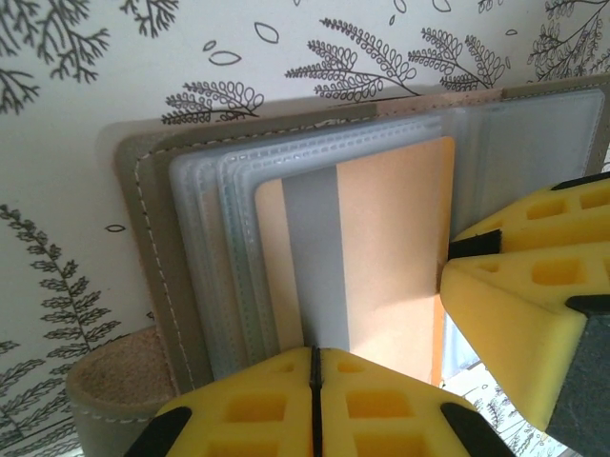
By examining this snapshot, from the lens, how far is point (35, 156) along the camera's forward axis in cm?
6.3

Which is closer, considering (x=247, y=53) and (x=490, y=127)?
(x=247, y=53)

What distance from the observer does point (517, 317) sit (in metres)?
0.079

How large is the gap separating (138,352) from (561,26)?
151mm

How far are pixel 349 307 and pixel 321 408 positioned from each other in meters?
0.036

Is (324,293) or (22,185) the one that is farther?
(324,293)

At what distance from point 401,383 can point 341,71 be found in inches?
2.66

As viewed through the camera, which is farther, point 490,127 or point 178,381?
point 490,127

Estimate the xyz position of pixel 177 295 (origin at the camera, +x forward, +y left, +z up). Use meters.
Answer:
(0.077, 0.027, -0.014)

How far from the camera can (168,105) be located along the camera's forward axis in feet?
0.230

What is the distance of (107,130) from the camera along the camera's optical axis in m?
0.067

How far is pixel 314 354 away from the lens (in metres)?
0.083

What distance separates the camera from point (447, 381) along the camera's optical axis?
0.149 metres

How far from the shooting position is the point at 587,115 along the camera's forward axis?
0.427ft

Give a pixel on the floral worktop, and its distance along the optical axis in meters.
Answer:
(57,114), 0.062 meters

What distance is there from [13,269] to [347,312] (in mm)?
71

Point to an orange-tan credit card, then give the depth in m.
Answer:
(391, 238), 0.096 m

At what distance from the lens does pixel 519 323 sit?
78 millimetres

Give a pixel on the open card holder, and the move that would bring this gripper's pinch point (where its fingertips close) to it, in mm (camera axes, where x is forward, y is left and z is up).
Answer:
[143, 257], offset (-19, 35, 29)

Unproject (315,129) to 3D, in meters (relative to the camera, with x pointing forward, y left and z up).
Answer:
(0.082, -0.002, 0.022)
